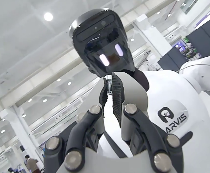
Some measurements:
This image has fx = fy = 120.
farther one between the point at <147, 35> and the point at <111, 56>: The point at <147, 35>
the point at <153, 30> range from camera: 4.18m
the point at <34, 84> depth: 4.80m
